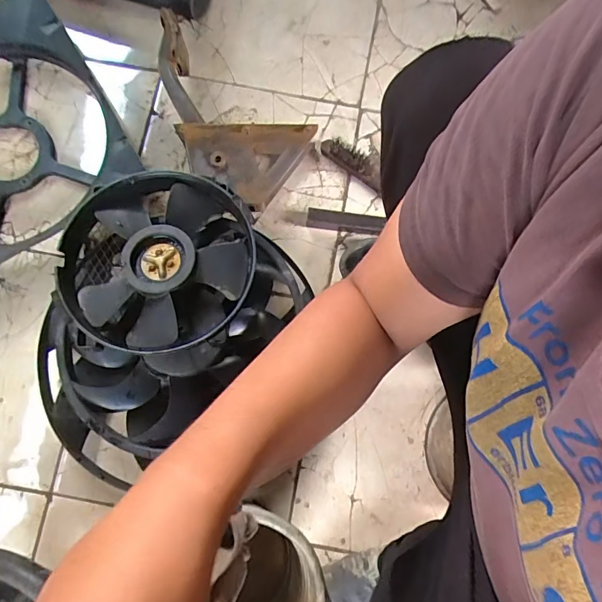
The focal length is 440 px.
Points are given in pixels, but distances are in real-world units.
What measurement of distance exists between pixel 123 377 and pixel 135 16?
0.701 meters

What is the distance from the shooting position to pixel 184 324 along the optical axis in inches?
28.10

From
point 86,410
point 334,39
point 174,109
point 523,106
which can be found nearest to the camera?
point 523,106

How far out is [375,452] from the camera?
29.94 inches

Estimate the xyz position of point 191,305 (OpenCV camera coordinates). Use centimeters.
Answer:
(-17.6, 0.7, 70.8)

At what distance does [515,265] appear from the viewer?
0.860 ft

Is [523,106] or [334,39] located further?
[334,39]

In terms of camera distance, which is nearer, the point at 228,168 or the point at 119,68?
the point at 228,168

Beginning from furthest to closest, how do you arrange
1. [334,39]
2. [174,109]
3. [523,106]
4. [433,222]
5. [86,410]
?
[174,109] → [334,39] → [86,410] → [433,222] → [523,106]

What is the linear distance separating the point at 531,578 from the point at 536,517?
3.8 centimetres

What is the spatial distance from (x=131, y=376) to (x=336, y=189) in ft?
1.577

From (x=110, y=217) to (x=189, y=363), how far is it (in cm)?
26.3

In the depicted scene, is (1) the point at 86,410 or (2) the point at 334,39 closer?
(1) the point at 86,410

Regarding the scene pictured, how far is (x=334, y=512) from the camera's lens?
2.425 ft

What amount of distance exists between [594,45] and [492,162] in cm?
6.8

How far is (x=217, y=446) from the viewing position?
0.251 meters

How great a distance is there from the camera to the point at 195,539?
22.1cm

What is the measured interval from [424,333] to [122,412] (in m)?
0.518

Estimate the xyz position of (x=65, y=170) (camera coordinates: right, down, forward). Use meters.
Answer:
(-0.432, -0.239, 0.808)

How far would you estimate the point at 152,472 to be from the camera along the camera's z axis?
0.808ft

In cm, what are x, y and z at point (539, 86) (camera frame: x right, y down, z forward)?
(12.2, -11.0, 22.7)

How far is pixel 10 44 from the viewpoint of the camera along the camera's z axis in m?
0.818

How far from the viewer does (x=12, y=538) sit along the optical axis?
707 millimetres
